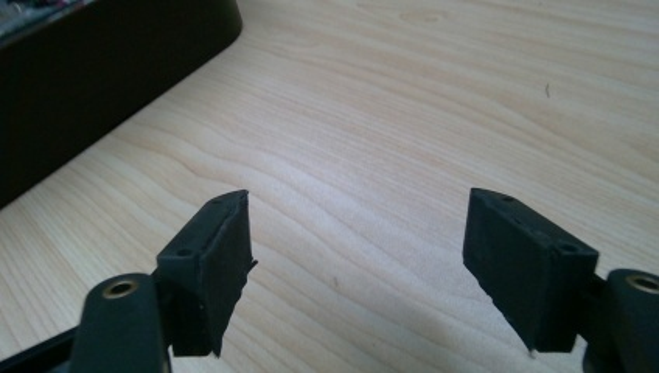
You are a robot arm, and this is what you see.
Q: Determine whether the surface at (122, 56) is located at a distance greater than 9.3 cm from the camera. Return JSON.
A: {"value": true}
Q: How far back from the lens is the surface at (205, 171) in centimeters? Return JSON.
A: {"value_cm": 18.1}
Q: Which has more distance from the camera: the surface at (224, 55) or the surface at (67, 39)? Return JSON.
A: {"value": "surface at (224, 55)"}
Q: What's the depth of the surface at (359, 278) in this frame in centimeters? Return JSON.
A: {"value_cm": 13.7}
Q: farther from camera: the surface at (529, 25) or the surface at (73, 325)? Return JSON.
A: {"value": "surface at (529, 25)"}
